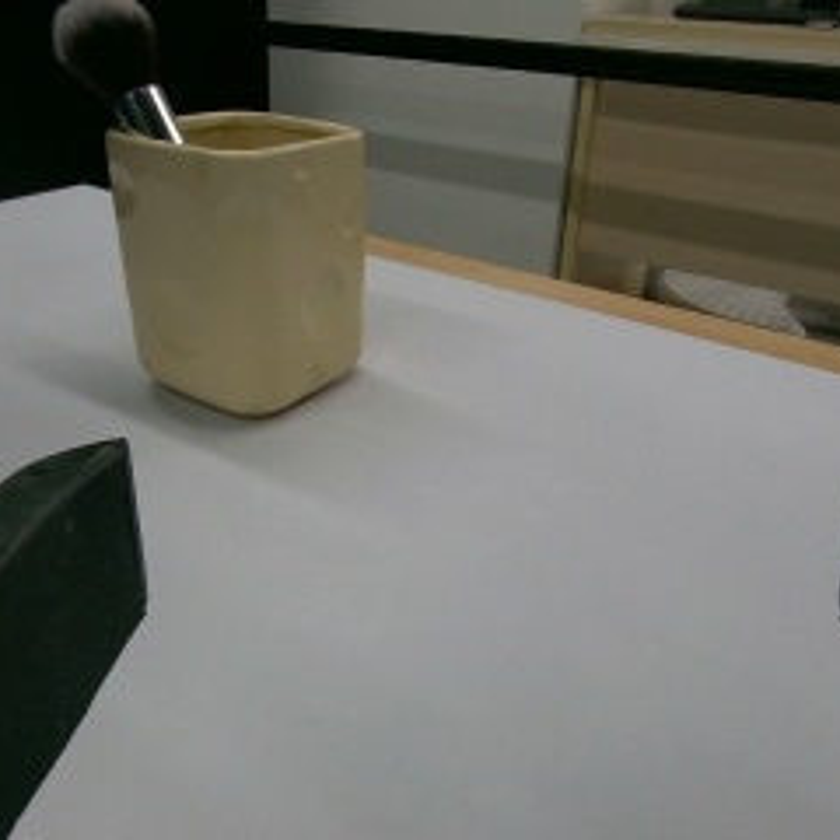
Before I do anything, I need to know how wide the cream square ceramic cup located at 236,260 is. (in mm) Number only.
96
need distance the black-bristled makeup brush located at 110,57 to the cream square ceramic cup located at 236,260
(in mm) Number only.
90
